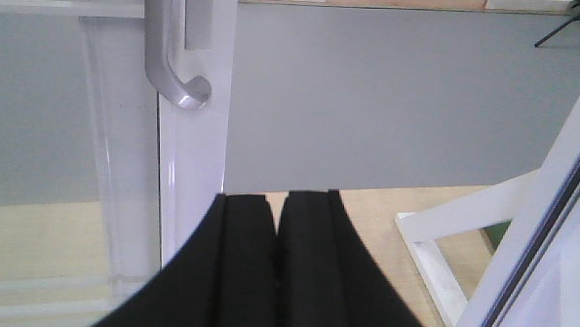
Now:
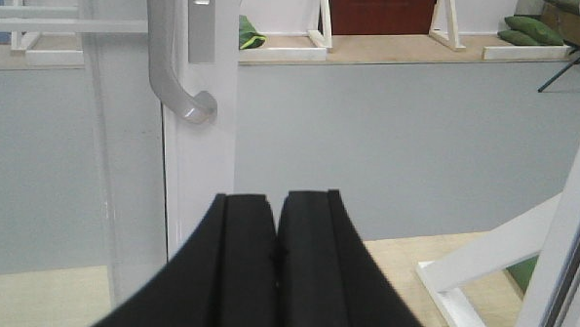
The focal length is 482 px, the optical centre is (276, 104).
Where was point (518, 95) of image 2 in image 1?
[514, 48]
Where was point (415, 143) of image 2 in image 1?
[407, 94]
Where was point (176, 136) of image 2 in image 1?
[171, 116]
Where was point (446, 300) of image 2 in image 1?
[420, 250]
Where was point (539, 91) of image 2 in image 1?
[536, 46]
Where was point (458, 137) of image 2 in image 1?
[450, 90]
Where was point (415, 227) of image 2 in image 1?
[398, 179]
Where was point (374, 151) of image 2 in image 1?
[366, 101]
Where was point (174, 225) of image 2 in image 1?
[166, 195]
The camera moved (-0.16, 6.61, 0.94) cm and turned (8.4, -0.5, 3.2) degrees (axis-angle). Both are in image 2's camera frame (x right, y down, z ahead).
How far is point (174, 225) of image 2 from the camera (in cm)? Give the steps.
Match in image 1: (166, 195)
Lens distortion: small
Without the rotation = (166, 195) rotated by (-8.4, 0.5, -3.2) degrees = (174, 277)
Parallax in y = 277 − 225 = 52 px
Pixels from centre = 277 − 104 = 173 px
Depth = (focal length × move down − pixels from centre × move ahead) / parallax = (482 × 6.61 − 173 × 0.94) / 52 = (3186.02 − 162.62) / 52 = 3023.4 / 52 = 58.1 cm
